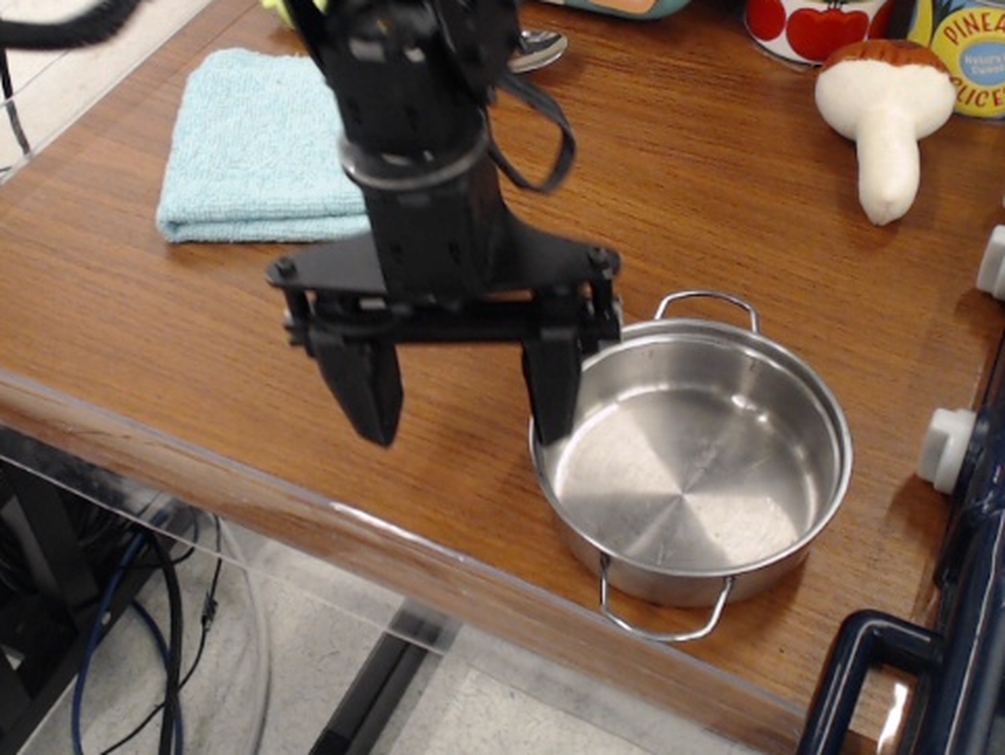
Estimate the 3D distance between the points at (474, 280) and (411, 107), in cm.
6.0
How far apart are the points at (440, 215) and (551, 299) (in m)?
0.052
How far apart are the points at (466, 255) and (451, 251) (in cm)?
0.4
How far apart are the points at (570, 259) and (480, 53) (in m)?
0.072
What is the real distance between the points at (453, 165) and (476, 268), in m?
0.038
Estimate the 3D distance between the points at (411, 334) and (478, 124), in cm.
7.6
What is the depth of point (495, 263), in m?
0.360
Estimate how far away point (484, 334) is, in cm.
37.5
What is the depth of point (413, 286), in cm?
35.5
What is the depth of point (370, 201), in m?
0.335
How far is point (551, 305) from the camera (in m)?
0.371
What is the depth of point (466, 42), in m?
0.302
